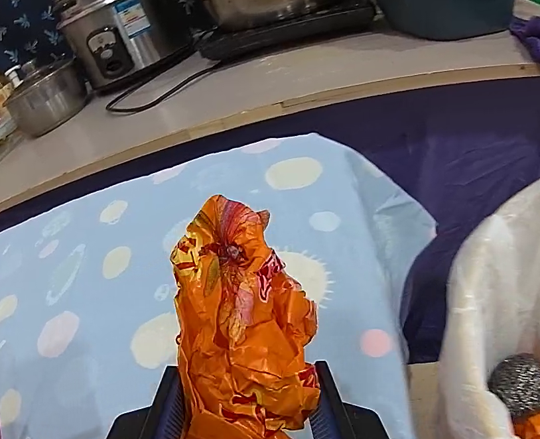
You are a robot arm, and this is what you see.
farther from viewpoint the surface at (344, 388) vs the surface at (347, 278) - the surface at (347, 278)
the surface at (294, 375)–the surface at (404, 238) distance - 15 in
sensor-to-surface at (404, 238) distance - 18 in
